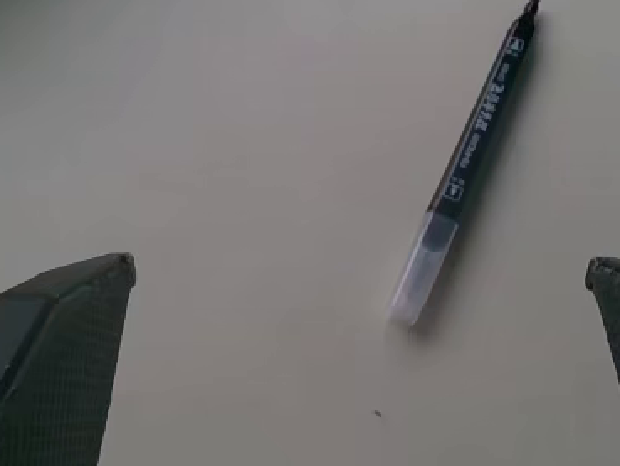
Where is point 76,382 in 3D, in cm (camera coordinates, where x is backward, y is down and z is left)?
(-7.7, 1.8, 2.7)

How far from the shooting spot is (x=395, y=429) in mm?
185

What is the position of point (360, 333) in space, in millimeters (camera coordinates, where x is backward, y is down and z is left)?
(-198, 30, -15)

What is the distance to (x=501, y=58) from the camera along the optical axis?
0.767 feet

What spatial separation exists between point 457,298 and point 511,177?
0.049 m

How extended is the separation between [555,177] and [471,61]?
0.175 ft

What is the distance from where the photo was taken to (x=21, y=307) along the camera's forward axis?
73 mm

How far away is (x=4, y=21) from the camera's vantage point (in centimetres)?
24.2

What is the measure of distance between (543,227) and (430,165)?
0.042m

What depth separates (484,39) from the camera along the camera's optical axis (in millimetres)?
248

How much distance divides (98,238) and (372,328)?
8.9 centimetres

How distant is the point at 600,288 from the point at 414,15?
6.87 inches

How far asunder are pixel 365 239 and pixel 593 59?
0.380ft

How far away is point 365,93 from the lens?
0.770 ft

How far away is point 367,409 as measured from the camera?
0.616ft

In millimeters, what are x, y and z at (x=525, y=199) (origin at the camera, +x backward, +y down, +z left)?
(-220, -11, -71)

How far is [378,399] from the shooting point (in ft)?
0.621

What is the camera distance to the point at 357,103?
9.15 inches
